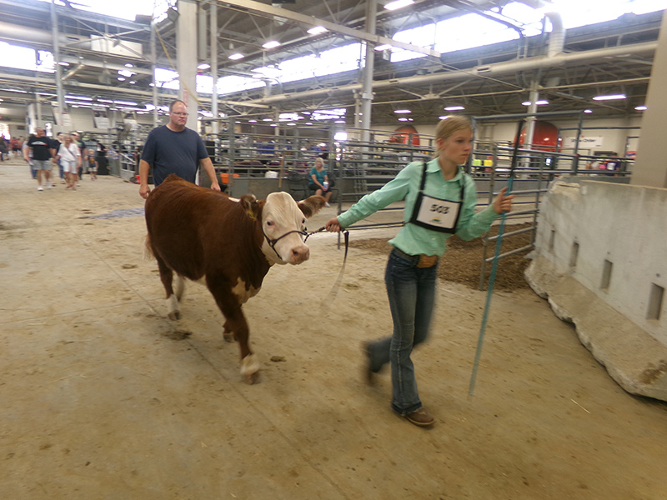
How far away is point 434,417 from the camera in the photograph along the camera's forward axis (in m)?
2.29

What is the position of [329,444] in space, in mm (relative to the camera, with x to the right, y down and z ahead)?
(-18, 954, 2027)

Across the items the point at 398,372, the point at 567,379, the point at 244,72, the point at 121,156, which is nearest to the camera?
the point at 398,372

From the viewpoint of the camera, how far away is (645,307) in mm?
2809

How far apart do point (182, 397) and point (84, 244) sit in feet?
14.0

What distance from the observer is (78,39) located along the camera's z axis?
747 inches

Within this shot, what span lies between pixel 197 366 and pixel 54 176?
19.1 m

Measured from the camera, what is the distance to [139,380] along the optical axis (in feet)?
8.22

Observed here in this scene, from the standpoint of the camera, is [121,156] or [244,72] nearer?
[121,156]

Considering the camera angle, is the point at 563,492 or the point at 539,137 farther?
the point at 539,137

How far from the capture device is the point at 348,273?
5.01 m

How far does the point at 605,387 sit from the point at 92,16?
860 inches

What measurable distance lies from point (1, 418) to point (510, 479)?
8.14ft

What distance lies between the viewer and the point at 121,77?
2623 cm

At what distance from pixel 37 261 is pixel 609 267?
19.1 ft

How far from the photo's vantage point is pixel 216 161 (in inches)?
453

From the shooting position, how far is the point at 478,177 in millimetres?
14453

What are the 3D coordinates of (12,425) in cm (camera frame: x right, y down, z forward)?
(-157, 86, 203)

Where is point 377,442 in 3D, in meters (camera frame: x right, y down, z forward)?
(0.22, 0.96, 2.06)

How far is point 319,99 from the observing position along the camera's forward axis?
27062 millimetres

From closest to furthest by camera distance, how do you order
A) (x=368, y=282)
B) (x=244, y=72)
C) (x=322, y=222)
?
1. (x=368, y=282)
2. (x=322, y=222)
3. (x=244, y=72)

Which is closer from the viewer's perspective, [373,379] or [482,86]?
[373,379]

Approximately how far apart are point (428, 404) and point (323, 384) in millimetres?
635
